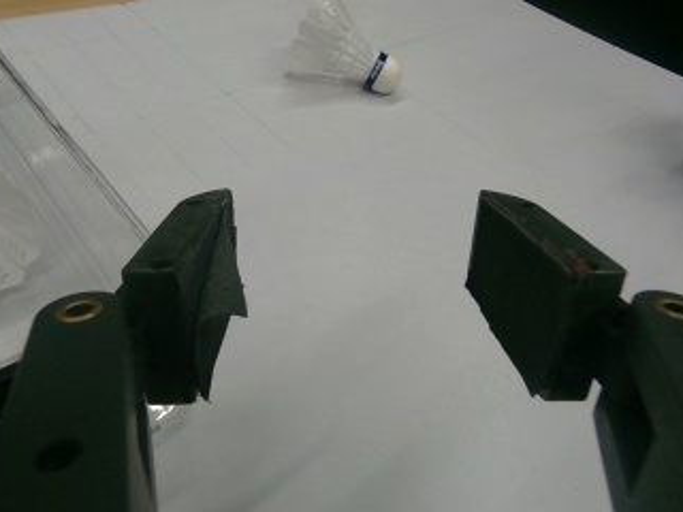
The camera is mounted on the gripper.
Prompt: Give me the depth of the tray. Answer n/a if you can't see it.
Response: About 22.1 centimetres

